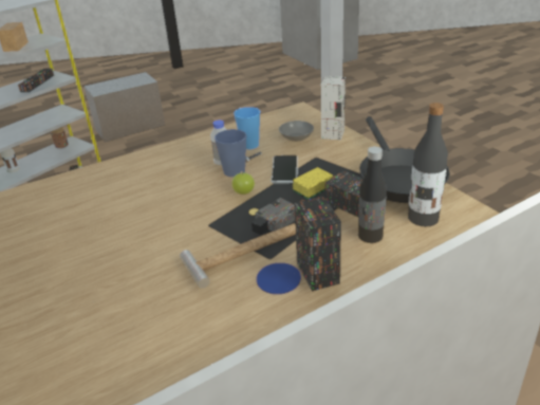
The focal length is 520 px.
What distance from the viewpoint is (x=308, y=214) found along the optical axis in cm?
104.2

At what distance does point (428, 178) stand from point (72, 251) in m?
0.845

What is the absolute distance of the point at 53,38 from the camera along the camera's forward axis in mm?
2415

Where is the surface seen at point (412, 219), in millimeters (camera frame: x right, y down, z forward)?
(348, 41, 1260)

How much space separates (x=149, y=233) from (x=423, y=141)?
2.254 feet

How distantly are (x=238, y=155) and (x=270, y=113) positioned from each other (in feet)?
1.437

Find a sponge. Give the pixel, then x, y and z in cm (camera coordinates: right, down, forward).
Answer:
(311, 183), at (10.9, -5.1, 137.6)

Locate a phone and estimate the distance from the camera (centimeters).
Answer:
(284, 169), 149.8 centimeters

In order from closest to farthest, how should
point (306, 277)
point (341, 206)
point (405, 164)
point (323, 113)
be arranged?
point (306, 277) < point (341, 206) < point (405, 164) < point (323, 113)

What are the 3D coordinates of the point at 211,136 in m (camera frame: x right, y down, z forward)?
(-0.166, -0.190, 1.520)

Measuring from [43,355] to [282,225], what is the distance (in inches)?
22.43

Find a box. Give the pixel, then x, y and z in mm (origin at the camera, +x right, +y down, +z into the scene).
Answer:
(333, 107), at (195, -292, 1590)

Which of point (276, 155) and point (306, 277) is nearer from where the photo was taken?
point (306, 277)

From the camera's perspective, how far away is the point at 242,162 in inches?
58.26

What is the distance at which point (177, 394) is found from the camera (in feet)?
2.297

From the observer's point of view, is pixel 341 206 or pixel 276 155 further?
pixel 276 155

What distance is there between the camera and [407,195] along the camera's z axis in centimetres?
129.8

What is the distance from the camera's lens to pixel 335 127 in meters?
1.626

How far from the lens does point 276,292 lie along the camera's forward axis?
109.7cm

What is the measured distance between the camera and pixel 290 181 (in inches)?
56.95
